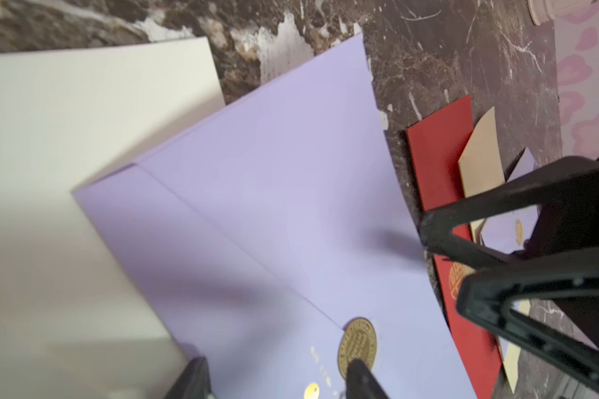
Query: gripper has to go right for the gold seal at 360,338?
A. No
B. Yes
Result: B
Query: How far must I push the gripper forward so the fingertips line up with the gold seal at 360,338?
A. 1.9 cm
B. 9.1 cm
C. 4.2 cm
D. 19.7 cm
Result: C
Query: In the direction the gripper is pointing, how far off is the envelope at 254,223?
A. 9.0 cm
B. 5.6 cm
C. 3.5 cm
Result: C
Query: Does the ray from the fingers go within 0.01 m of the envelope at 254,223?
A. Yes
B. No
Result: B
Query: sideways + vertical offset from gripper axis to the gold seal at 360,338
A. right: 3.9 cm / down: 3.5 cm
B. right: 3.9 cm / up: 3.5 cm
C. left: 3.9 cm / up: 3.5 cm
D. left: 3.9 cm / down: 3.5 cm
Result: A
